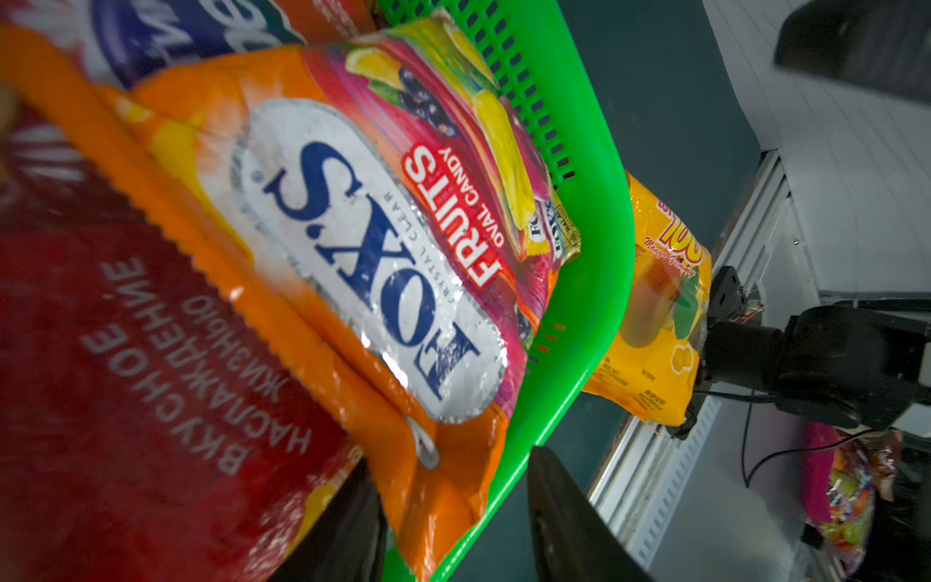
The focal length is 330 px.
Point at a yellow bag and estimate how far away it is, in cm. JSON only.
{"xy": [648, 368], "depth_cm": 21.4}
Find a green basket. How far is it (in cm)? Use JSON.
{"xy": [519, 33], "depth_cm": 14.1}
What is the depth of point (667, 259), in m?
0.25
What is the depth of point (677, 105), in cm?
34.8
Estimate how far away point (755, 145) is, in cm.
43.7
